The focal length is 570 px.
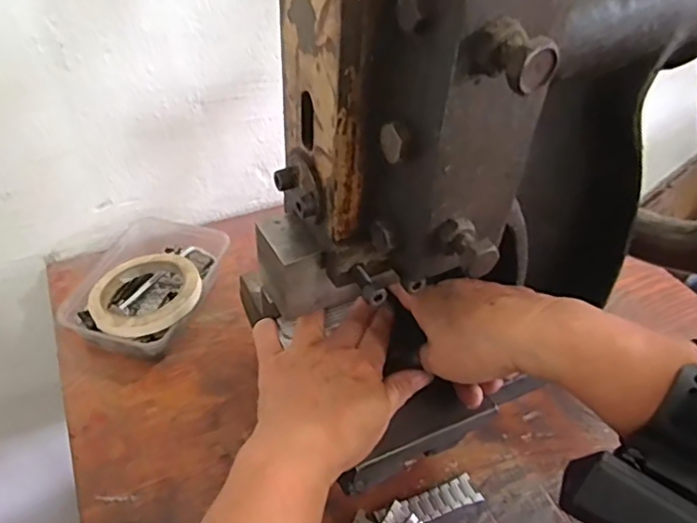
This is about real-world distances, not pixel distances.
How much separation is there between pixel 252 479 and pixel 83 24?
43.3 centimetres

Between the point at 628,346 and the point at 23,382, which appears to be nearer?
the point at 628,346

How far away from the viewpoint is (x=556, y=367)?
295 millimetres

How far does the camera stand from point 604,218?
42.3 centimetres

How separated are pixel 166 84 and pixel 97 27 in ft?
0.26

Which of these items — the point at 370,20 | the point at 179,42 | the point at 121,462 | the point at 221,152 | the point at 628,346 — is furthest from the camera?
the point at 221,152

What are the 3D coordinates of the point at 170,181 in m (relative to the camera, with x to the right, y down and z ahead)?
(-0.200, -0.088, 0.627)

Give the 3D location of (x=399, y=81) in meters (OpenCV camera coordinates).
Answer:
(0.020, -0.074, 0.253)

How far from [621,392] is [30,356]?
65.6cm

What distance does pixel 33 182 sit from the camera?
0.56 m

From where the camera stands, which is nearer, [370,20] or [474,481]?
[370,20]

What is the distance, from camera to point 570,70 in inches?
12.76

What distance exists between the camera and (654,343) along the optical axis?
28.4cm

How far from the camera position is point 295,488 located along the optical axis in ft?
0.93

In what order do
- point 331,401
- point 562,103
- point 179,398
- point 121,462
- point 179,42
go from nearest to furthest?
point 331,401
point 562,103
point 121,462
point 179,398
point 179,42

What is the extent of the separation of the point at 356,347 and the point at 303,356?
36 mm

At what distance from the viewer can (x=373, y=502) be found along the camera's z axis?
1.335 ft

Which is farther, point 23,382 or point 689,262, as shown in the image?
point 23,382

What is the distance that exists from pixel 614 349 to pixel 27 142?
0.53 meters

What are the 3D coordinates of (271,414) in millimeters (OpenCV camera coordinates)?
(-46, 91, 323)

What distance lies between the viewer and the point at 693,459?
26.8 centimetres

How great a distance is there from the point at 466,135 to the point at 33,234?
517 mm

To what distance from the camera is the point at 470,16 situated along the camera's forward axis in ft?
0.71
